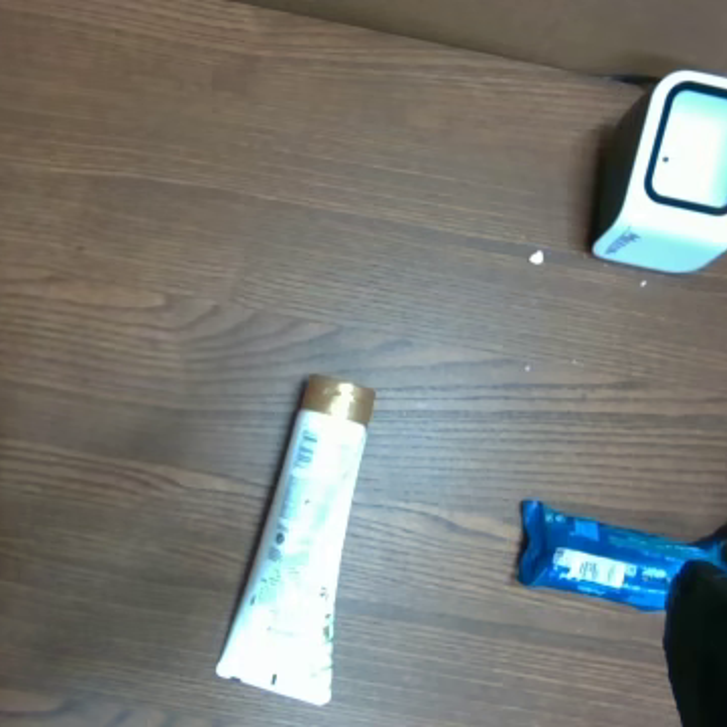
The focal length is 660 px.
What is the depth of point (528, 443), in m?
0.492
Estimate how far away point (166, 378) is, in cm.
47.8
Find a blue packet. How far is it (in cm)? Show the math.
Pixel: (594, 558)
Edges: (610, 598), (625, 529)
Span in pixels = √((625 − 610)² + (598 − 529)²) = 71 px
Real span ≈ 4.9 cm
Distance = focal length × real span / span in pixels = 660 × 4.9 / 71 = 45.5 cm
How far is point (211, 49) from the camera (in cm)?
52.5
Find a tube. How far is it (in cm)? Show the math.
Pixel: (275, 657)
Edges: (271, 689), (361, 389)
Span in pixels = √((361 − 271)² + (689 − 389)²) = 313 px
Real span ≈ 20.9 cm
Distance = focal length × real span / span in pixels = 660 × 20.9 / 313 = 44.1 cm
